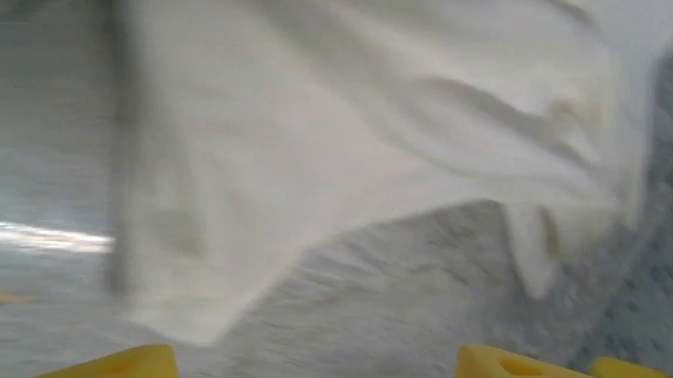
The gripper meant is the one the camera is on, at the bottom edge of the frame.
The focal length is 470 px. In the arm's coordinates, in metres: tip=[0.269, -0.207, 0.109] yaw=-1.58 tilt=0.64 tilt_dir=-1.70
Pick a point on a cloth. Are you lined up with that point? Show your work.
Cloth: pixel (354, 66)
Spot straight below the gripper: (144, 184)
Error right in the image ≈ 0.091 m
Error up in the image ≈ 0.026 m
Image right, in the arm's axes = (cos(yaw), sin(yaw)) = (cos(-1.58), sin(-1.58)) = (-0.009, -1.000)
Image up, in the arm's axes = (-sin(yaw), cos(yaw)) = (1.000, -0.009)
Move = error right × image right + error up × image up = 0.091 × (-0.009, -1.000) + 0.026 × (1.000, -0.009) = (0.025, -0.091) m
New position = tip + move = (0.269, -0.207) + (0.025, -0.091) = (0.294, -0.298) m
Length of the move = √(0.025² + (-0.091)²) = 0.094 m
Lined up (within 0.02 m)? 0.094 ≥ 0.02, so no
